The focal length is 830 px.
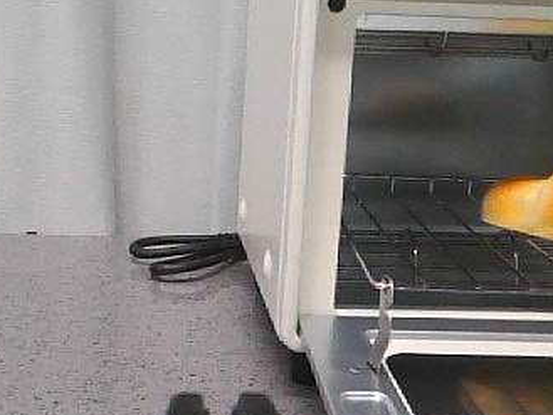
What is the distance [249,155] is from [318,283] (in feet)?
0.515

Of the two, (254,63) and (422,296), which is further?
(254,63)

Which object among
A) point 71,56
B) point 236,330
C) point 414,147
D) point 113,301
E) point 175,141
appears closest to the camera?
point 236,330

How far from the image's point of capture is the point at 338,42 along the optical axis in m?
0.366

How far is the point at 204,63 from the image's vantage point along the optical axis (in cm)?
66.9

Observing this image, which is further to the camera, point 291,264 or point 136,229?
point 136,229

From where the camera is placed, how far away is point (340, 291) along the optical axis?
422 millimetres

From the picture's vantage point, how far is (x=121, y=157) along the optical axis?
682 millimetres

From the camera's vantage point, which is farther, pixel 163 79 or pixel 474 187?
pixel 163 79

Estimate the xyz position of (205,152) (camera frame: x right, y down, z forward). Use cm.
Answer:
(-5.9, -4.6, 68.5)

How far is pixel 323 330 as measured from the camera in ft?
1.252

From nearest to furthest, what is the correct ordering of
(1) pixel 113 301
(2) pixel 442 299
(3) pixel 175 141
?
1. (2) pixel 442 299
2. (1) pixel 113 301
3. (3) pixel 175 141

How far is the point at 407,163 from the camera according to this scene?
0.563 m

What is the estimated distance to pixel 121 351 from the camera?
0.446 metres

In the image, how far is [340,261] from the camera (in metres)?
0.412

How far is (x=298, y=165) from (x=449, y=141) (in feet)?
0.720

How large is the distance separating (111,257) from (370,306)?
0.855 feet

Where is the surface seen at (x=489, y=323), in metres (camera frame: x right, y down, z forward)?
(0.102, 0.055, 0.404)

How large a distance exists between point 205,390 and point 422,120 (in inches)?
9.80

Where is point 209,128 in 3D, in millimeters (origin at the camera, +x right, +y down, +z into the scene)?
(-56, -65, 681)

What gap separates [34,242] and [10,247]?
0.022 m

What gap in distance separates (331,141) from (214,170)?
317 mm

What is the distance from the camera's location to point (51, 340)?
45.8 cm
